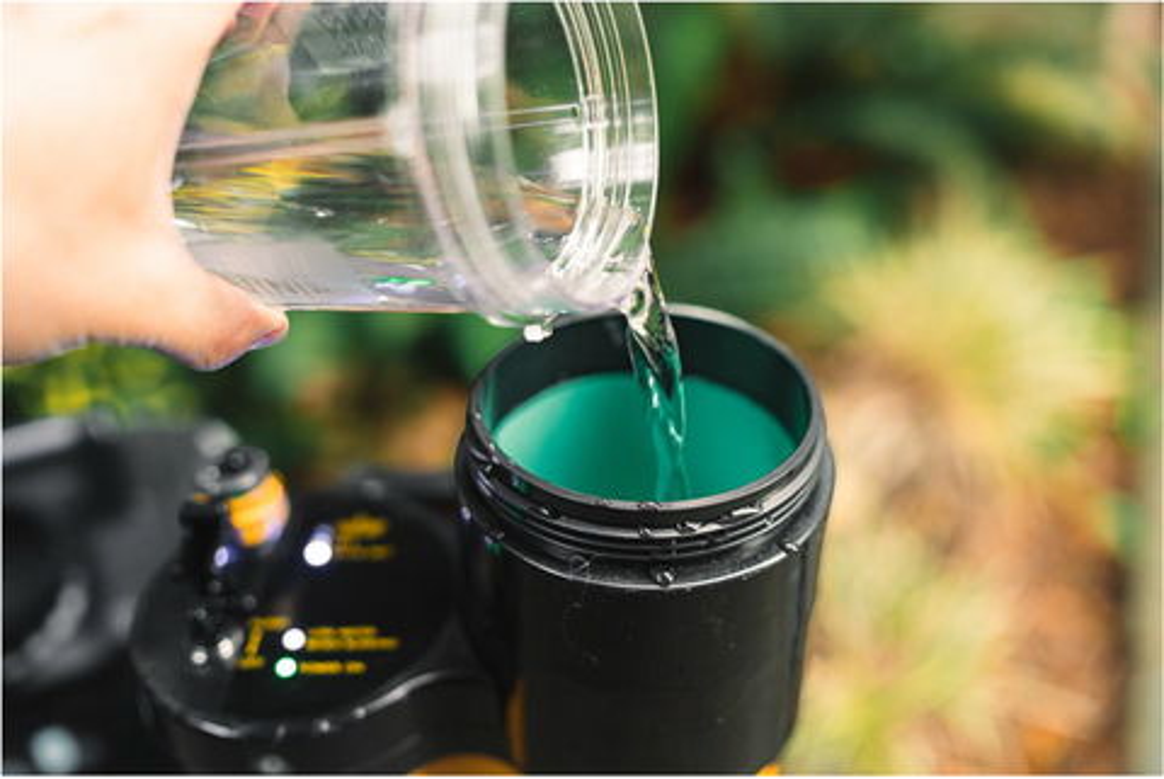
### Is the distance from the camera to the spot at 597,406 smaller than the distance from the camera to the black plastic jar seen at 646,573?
no

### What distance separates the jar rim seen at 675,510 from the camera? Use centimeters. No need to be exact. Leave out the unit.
36

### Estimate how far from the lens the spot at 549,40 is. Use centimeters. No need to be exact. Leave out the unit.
40

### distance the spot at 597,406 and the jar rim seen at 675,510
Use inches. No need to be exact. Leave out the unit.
3

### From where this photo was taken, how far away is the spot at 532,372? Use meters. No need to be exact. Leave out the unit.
0.42

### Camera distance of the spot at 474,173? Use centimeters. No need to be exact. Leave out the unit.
33

